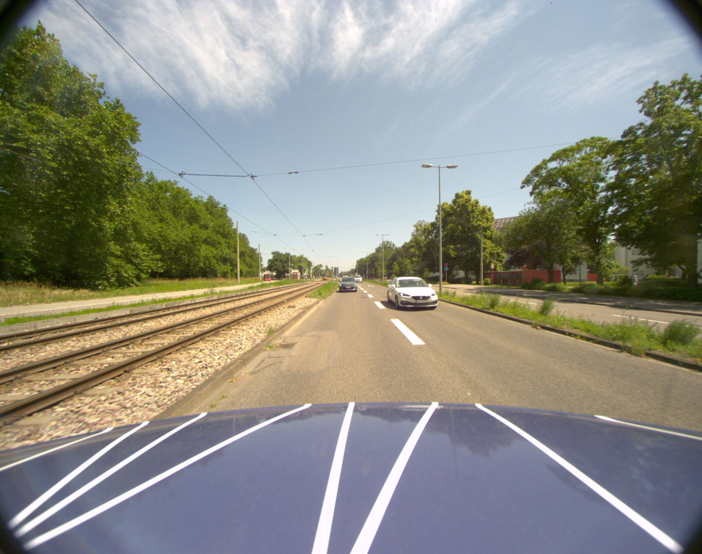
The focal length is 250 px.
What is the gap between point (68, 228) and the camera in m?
15.6

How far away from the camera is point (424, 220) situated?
232ft

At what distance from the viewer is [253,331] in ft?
23.7

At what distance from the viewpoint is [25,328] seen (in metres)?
6.76

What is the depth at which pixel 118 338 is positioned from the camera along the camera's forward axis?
631cm

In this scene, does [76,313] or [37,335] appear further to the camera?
[76,313]

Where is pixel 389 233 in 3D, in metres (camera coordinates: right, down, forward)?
(6.43, -8.03, 42.95)

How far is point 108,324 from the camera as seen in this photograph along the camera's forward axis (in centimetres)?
820

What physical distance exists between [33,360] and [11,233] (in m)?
18.1

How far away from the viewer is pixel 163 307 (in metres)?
11.8

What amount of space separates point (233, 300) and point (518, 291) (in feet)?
78.4

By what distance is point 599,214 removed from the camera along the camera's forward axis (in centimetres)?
1782

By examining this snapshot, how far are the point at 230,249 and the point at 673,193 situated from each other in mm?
69654

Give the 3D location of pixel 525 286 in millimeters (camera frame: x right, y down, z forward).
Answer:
(18172, 734, 25898)

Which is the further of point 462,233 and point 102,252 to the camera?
point 462,233

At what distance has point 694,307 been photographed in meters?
11.0

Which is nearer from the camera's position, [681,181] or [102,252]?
[681,181]

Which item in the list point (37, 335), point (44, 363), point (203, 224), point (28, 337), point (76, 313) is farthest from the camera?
point (203, 224)

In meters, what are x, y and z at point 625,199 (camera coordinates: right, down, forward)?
(17.40, -5.13, 15.71)

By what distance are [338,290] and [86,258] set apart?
71.1ft

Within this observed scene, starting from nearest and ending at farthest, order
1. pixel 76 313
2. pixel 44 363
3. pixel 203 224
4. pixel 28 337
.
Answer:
1. pixel 44 363
2. pixel 28 337
3. pixel 76 313
4. pixel 203 224

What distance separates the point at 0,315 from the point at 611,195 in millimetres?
32703

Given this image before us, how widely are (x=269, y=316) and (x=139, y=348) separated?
4.41 m
